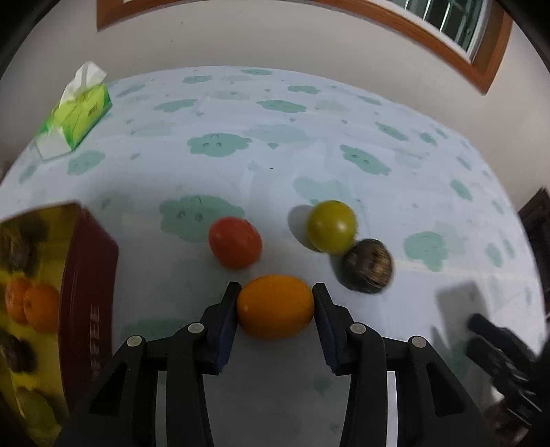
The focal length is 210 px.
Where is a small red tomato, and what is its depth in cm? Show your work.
Position in the image: (233, 241)
Opposite edges: (221, 218), (249, 265)
Size in the image = √((249 - 221)² + (265 - 218)²) = 55 px
True size ≈ 3.0 cm
Distance from the camera = focal length × true size / size in the image = 210 × 3.0 / 55 = 11.5 cm
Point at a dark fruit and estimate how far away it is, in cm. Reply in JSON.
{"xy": [367, 266], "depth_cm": 12.4}
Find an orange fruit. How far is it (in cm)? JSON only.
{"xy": [274, 304], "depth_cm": 9.1}
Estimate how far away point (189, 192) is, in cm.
16.2
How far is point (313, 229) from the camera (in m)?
0.135
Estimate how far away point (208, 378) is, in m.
0.096
